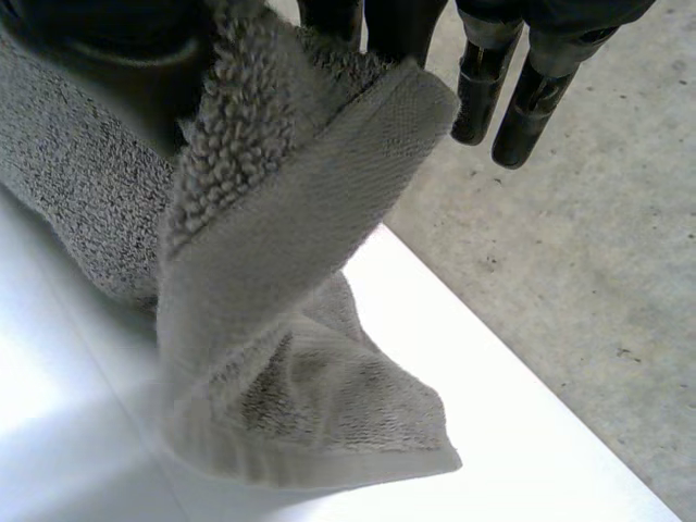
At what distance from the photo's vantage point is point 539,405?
543 millimetres

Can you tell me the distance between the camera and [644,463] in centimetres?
55.3

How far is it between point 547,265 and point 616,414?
215 mm

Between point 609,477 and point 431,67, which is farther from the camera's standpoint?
point 431,67

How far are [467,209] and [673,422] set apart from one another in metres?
0.38

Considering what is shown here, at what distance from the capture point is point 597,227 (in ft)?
1.86

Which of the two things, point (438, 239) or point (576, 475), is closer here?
point (576, 475)

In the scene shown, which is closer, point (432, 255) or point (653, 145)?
point (653, 145)

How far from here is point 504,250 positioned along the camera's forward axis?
0.62 metres

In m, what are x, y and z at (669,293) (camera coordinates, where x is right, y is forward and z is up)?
(0.408, 0.532, -0.045)

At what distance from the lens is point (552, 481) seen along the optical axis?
0.43 metres

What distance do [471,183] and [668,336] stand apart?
0.32 metres

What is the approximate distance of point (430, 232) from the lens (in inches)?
26.65

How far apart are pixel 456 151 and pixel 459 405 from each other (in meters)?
0.38

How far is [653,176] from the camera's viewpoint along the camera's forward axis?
1.756 feet

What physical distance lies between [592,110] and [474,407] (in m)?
0.42

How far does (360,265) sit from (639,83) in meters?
0.42

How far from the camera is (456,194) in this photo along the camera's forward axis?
655 mm

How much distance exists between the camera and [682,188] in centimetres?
52.2

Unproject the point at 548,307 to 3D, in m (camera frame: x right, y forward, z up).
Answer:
(0.288, 0.600, -0.070)

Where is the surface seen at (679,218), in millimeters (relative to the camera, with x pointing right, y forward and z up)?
(414, 525, 49)
